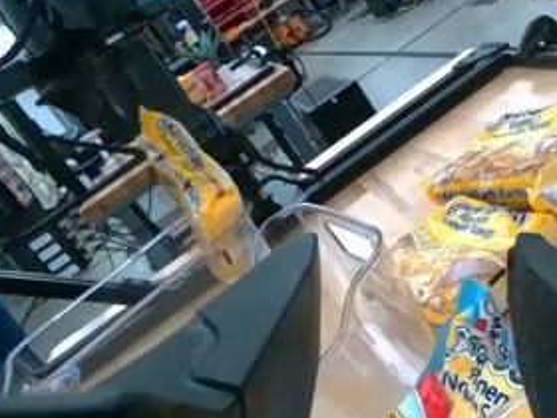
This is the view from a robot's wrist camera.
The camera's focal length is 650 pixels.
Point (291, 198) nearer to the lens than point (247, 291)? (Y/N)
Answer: N
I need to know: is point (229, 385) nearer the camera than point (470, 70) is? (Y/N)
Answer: Y
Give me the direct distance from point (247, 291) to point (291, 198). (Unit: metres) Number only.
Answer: 0.695
